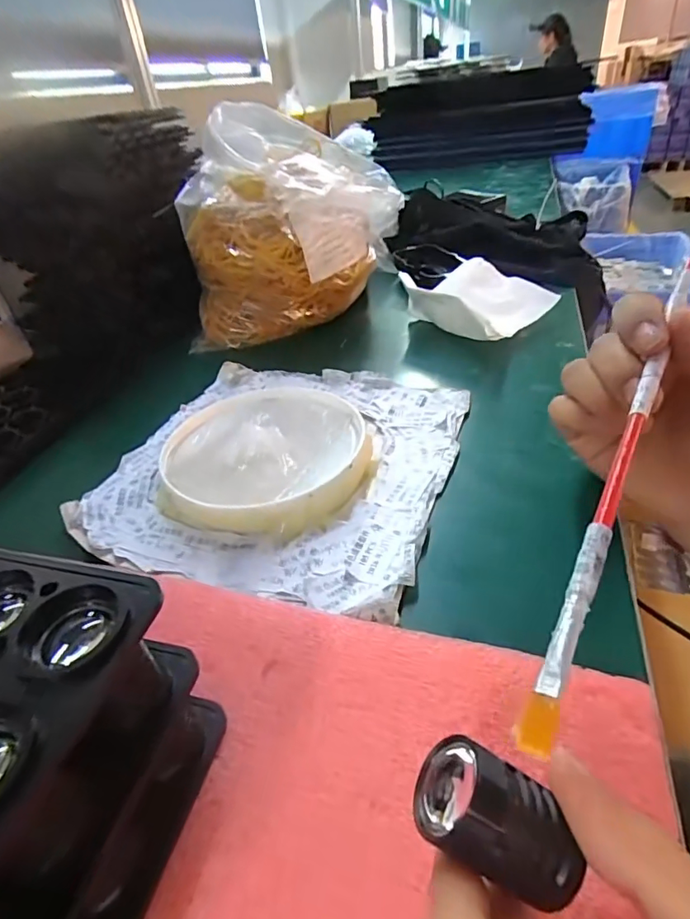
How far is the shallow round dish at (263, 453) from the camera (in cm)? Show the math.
Endpoints: (158, 462), (373, 462)
Real size ≈ 12.8 cm
Apparent size = 373 − 158 = 215 px
Focal length ≈ 490 px
Depth = focal length × real size ÷ apparent size = 490 × 12.8 ÷ 215 = 29.2 cm
